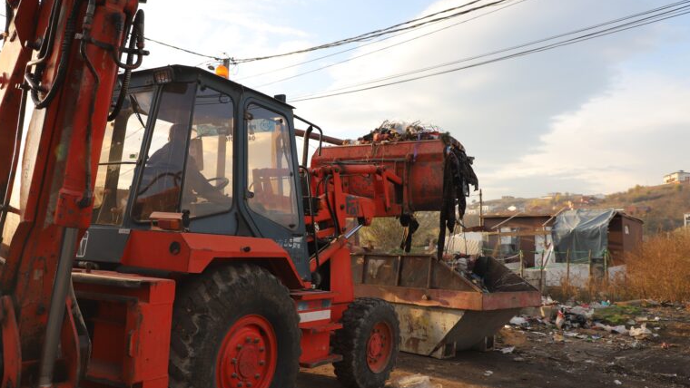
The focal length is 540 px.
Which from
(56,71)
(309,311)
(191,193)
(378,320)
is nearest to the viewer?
(56,71)

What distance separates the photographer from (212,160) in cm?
388

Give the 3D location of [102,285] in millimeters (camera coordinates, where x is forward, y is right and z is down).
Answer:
(3049, -1375, 517)

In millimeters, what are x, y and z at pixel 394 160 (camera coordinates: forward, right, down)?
(6733, 620, -426)

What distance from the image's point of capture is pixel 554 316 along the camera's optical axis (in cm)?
1045

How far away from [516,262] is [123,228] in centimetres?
2193

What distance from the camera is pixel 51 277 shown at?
2553 mm

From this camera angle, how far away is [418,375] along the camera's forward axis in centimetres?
616

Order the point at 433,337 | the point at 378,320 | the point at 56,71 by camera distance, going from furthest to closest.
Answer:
the point at 433,337
the point at 378,320
the point at 56,71

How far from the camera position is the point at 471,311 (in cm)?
700

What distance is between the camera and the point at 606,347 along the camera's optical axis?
8.53 metres

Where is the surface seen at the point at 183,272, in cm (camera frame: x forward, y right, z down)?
(318, -95, 46)

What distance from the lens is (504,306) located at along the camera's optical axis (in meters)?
7.23

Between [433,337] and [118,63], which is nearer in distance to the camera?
[118,63]

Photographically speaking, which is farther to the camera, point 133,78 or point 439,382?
point 439,382

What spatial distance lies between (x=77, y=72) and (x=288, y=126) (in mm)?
2237

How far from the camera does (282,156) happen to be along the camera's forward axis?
4600 millimetres

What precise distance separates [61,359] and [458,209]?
5.02m

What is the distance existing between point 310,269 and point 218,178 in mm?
1508

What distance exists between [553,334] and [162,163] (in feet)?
26.2

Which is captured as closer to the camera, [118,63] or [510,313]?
[118,63]

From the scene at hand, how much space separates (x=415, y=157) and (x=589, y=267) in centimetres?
1171

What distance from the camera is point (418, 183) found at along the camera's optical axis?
21.6ft
